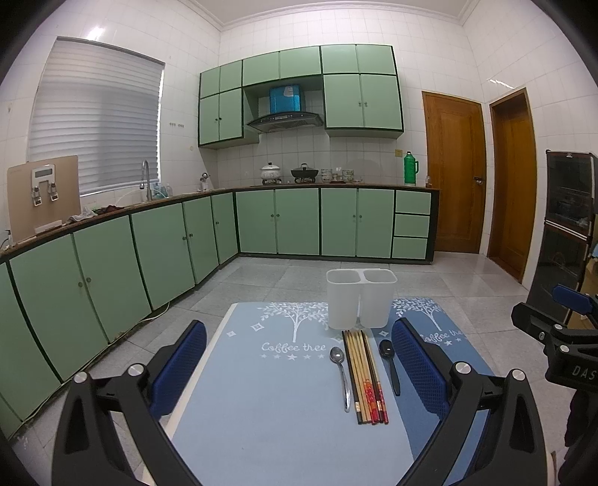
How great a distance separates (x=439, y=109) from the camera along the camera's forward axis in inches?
77.70

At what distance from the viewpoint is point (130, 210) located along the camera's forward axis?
1.13m

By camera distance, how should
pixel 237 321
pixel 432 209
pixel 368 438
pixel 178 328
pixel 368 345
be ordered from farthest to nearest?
pixel 432 209
pixel 178 328
pixel 237 321
pixel 368 345
pixel 368 438

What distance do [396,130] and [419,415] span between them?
2.32 metres

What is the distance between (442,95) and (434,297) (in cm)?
241.4

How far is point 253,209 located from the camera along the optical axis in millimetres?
2393

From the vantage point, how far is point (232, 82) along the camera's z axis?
80.60 inches

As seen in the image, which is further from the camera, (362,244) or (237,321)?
(362,244)

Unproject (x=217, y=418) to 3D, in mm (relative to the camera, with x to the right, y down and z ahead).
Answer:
(-125, 254, 271)

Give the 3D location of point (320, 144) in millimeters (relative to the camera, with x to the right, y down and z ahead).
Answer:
(254, -1305, 2515)

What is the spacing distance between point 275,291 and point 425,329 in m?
1.41

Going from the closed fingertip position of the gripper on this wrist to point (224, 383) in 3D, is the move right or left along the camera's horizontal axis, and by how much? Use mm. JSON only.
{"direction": "left", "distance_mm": 131}

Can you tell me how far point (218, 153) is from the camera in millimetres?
2826

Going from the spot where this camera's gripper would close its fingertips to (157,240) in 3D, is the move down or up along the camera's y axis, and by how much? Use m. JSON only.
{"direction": "up", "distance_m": 0.129}

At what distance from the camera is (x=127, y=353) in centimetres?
98.4

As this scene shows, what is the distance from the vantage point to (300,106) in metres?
2.19

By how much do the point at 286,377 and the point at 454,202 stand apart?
113.91 inches

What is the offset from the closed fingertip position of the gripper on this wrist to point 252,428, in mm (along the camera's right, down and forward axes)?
(-68, 221, 129)

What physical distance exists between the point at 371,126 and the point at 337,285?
81.41 inches

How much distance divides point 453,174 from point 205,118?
122.10 inches

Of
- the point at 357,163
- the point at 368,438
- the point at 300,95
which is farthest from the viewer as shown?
the point at 357,163

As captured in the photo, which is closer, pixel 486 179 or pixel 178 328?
pixel 178 328

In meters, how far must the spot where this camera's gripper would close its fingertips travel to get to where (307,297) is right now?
1.58

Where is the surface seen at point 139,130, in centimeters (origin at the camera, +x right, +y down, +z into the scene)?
(-149.7, -116.4, 153.8)

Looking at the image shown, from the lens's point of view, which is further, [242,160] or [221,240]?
[242,160]

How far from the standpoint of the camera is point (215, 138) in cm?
233.5

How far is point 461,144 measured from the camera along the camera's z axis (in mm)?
2050
